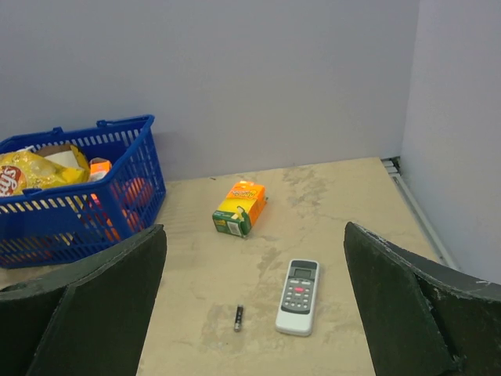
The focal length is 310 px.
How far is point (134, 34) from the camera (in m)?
0.639
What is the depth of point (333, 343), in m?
0.433
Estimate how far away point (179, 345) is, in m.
0.467
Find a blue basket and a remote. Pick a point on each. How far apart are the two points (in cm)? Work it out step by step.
Blue basket: at (59, 225), depth ≈ 57.0 cm
Remote: at (296, 309), depth ≈ 46.7 cm
Gap across the image ≈ 44.4 cm
Depth gap = 57.0 - 46.7 = 10.3 cm
Straight-line distance = sqrt(gap across the image^2 + depth gap^2) = sqrt(44.4^2 + 10.3^2) = 45.6 cm
